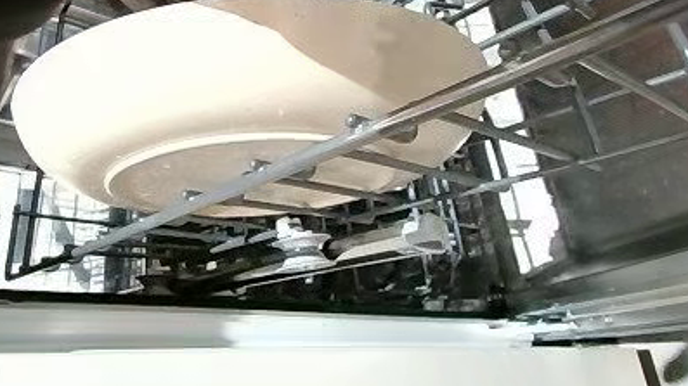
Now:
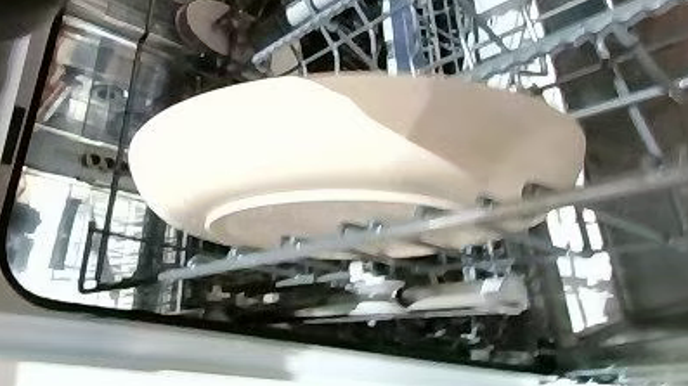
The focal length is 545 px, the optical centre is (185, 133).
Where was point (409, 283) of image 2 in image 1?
[335, 234]
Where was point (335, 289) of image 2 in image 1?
[266, 249]
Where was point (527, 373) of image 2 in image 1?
[479, 318]
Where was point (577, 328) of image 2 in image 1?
[525, 269]
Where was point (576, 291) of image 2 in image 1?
[521, 234]
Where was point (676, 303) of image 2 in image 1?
[616, 236]
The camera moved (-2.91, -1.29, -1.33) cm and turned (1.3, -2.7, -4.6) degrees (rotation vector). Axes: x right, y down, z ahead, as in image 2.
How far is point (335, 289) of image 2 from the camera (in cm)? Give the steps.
In image 1: (266, 249)
Lens distortion: small
Corrected for the turn = (266, 249) rotated by (-1.3, 2.7, 4.6) degrees = (283, 270)
Shift in x = 283 - 335 = -52 px
Pixels from centre = 283 - 185 = 98 px
Depth = (focal length · move right - pixels from centre · move ahead) / shift = (545 · (-2.91) - 98 · (-1.33)) / (-52) = (-1585.95 - (-130.34)) / (-52) = -1455.61 / (-52) = 28.0 cm
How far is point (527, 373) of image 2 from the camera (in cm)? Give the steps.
In image 1: (479, 318)
Lens distortion: small
Corrected for the turn = (479, 318) rotated by (-1.3, 2.7, 4.6) degrees = (499, 362)
Shift in x = 499 - 527 = -28 px
Pixels from centre = 499 - 185 = 314 px
Depth = (focal length · move right - pixels from centre · move ahead) / shift = (545 · (-2.91) - 314 · (-1.33)) / (-28) = (-1585.95 - (-417.62)) / (-28) = -1168.33 / (-28) = 41.7 cm
